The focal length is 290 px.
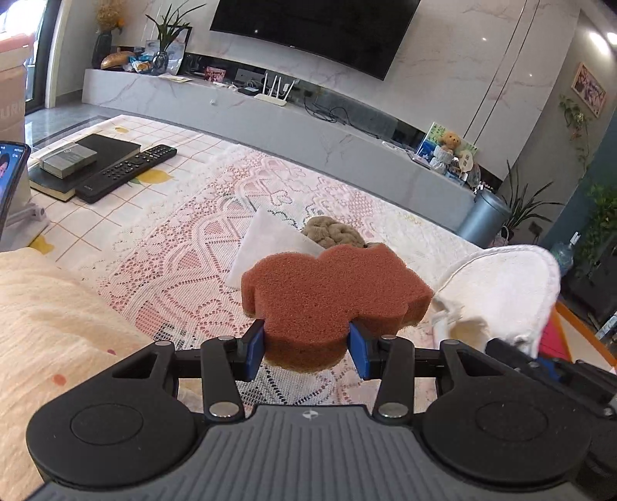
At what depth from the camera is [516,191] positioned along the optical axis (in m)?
1.68

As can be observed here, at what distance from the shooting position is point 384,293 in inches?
6.51

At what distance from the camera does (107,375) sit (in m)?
0.06

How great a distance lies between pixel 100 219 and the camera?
0.955ft

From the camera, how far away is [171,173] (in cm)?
42.5

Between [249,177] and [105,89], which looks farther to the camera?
[105,89]

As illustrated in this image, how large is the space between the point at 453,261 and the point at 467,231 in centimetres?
135.6

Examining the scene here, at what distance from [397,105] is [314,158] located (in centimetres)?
67.4

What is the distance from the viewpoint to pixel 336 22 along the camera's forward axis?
1293mm

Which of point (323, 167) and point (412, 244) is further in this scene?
point (323, 167)

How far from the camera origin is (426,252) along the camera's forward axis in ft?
1.69

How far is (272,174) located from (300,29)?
1.48 metres

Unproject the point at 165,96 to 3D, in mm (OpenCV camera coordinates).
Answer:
(-963, -1082, 1532)

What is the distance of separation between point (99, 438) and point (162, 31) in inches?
88.00

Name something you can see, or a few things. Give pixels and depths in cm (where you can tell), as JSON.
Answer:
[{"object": "flower-shaped sponge", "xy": [328, 292], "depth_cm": 16.1}, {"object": "white folded cloth", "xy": [266, 246]}]

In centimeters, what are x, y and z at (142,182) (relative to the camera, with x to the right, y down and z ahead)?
(-25.6, -11.5, 37.9)

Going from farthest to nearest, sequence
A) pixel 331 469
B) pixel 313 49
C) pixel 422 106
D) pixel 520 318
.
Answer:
pixel 422 106, pixel 313 49, pixel 520 318, pixel 331 469

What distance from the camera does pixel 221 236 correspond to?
350 millimetres
